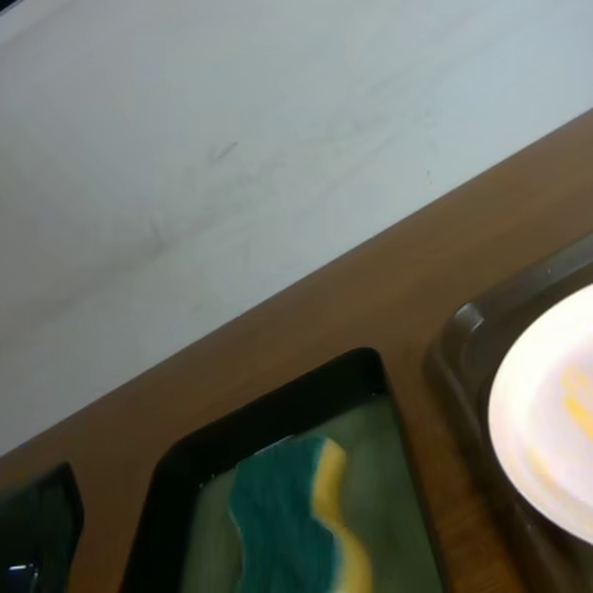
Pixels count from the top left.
three-part gripper move to the sponge: left: 2.1 cm, down: 16.1 cm and forward: 11.3 cm
